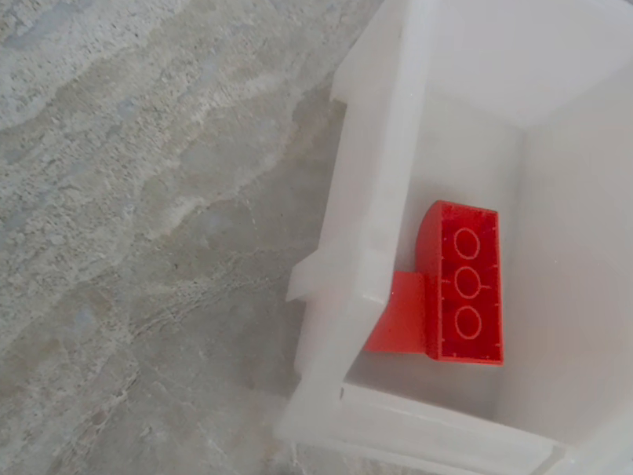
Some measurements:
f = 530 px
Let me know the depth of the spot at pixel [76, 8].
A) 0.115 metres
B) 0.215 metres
B)
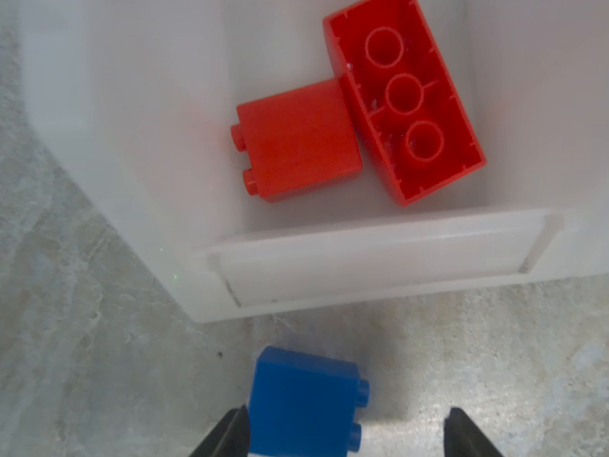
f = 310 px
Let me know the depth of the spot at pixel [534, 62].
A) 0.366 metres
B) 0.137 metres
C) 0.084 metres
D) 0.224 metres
C)
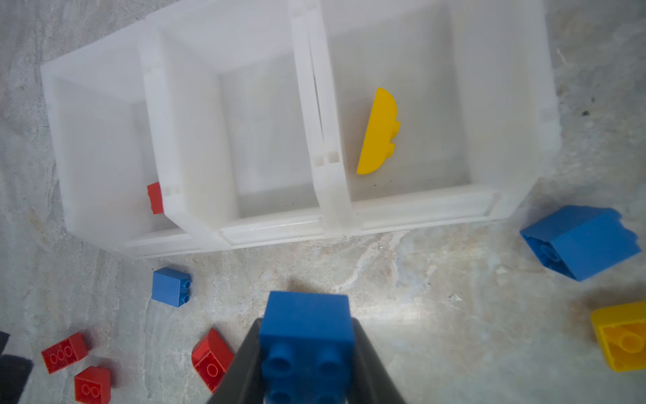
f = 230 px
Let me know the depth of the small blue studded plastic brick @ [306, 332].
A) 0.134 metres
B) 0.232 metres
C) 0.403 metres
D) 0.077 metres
D)
